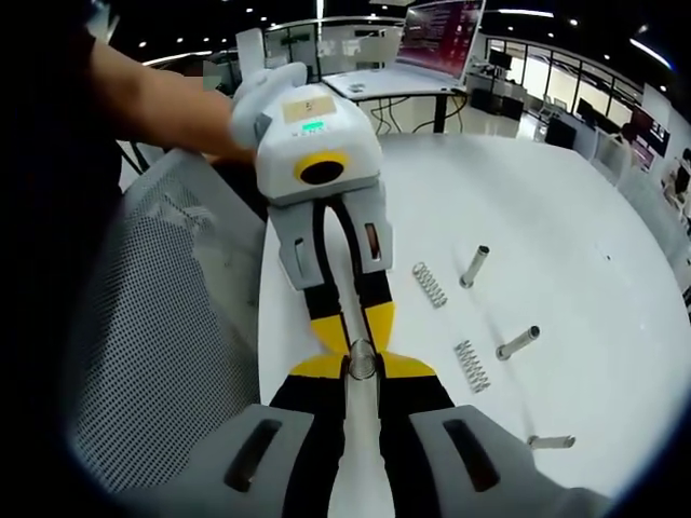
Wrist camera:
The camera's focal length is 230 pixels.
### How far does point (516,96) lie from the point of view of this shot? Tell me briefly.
About 3037 mm from the camera.

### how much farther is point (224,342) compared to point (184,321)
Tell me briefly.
My estimate is 38 mm.

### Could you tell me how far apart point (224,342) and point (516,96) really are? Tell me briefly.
Looks like 5738 mm.

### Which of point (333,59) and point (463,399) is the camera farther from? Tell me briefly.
Probably point (333,59).

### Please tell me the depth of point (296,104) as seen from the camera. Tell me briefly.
Roughly 92 mm from the viewpoint.

